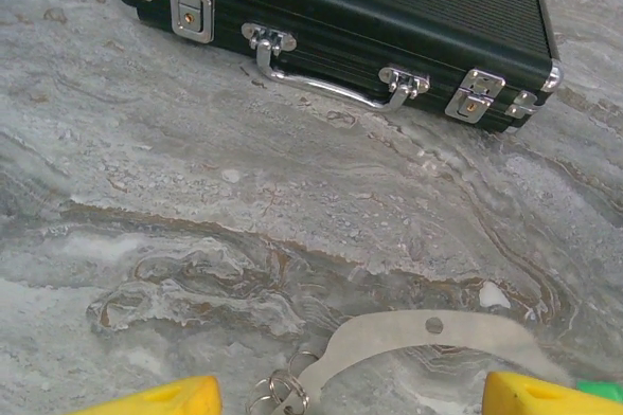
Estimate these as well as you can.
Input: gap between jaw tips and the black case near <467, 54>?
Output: The straight-line distance between the gripper tips and the black case near <467, 54> is 24.8 centimeters.
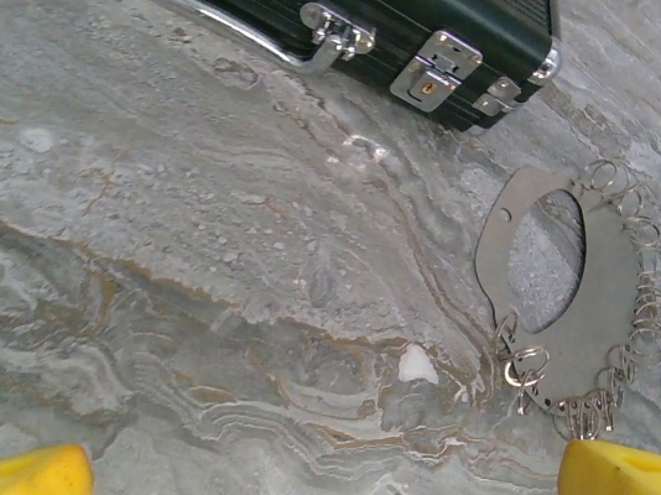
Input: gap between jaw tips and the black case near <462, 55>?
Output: The straight-line distance between the gripper tips and the black case near <462, 55> is 20.1 centimeters.
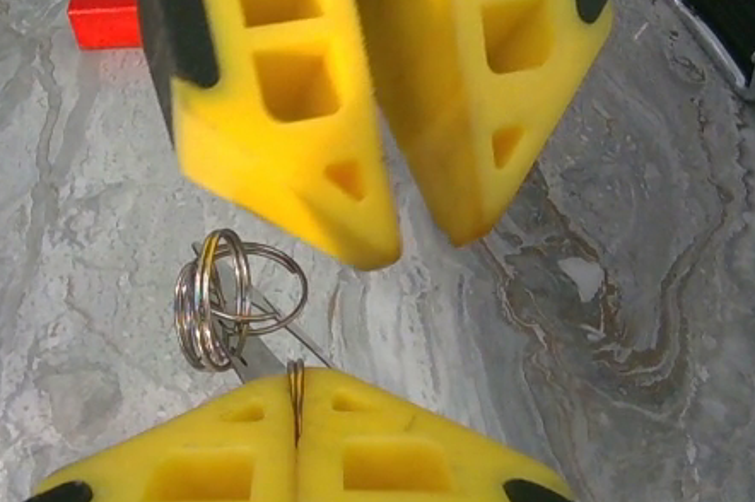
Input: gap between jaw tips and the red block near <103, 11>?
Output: The straight-line distance between the gripper tips and the red block near <103, 11> is 31.8 centimeters.
